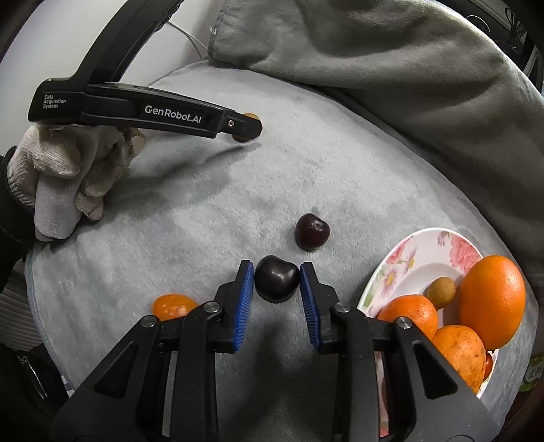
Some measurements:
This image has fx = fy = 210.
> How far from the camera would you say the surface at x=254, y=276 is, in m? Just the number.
0.119
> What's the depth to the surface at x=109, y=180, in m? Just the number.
0.119
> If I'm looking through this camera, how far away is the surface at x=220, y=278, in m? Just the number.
0.127
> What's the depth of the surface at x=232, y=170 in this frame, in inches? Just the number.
6.9
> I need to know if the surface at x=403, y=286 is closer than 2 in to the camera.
No.
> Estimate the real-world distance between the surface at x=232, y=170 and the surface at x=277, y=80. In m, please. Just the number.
0.187
